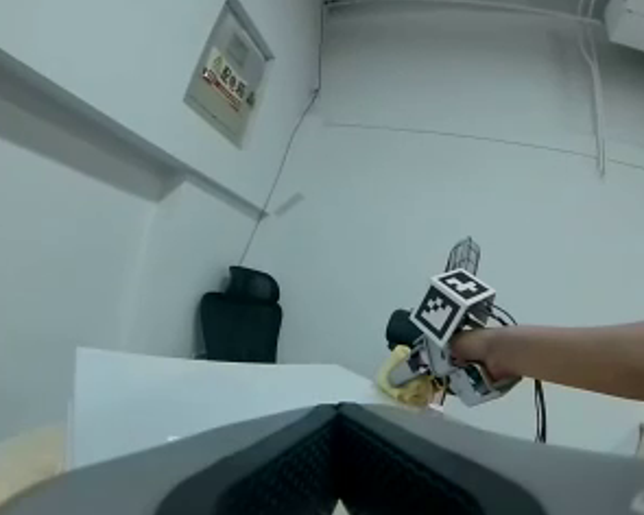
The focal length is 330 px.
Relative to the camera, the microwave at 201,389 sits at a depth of 0.4 metres.
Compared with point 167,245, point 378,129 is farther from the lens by 0.6 metres.
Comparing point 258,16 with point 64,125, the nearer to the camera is point 64,125.
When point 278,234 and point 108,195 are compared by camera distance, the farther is point 278,234.
